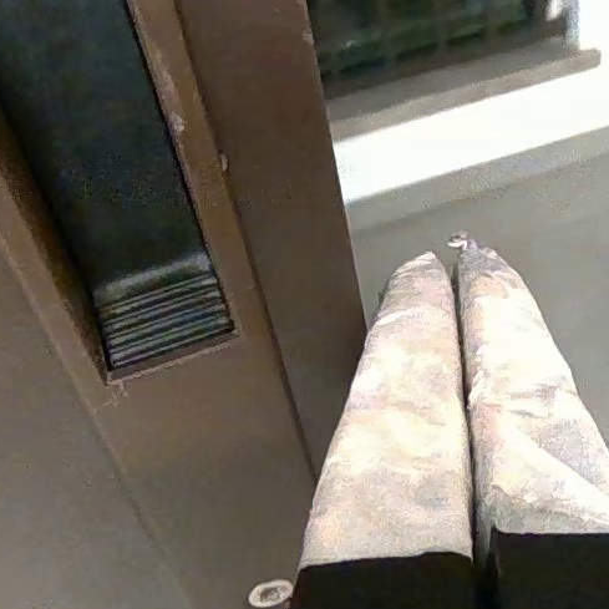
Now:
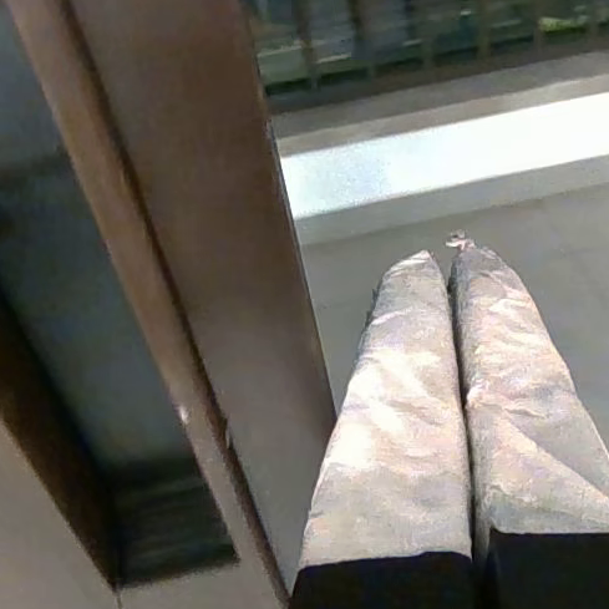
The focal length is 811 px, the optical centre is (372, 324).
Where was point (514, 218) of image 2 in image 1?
[385, 236]
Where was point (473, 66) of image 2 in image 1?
[329, 90]
